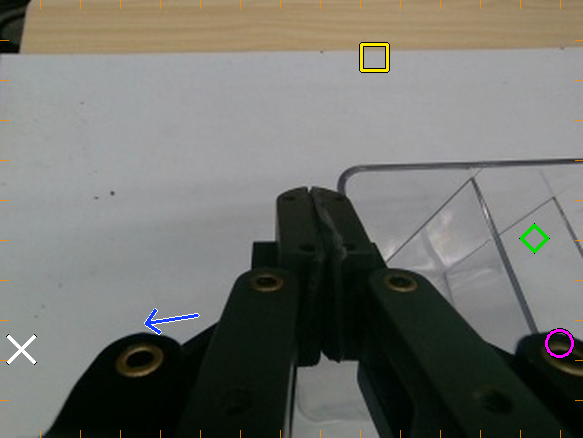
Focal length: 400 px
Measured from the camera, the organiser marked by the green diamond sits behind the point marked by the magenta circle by 0.166m.
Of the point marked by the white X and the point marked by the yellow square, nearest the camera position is the point marked by the white X.
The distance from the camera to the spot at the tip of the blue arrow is 0.175m.
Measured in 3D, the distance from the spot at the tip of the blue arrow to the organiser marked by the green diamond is 0.215m.
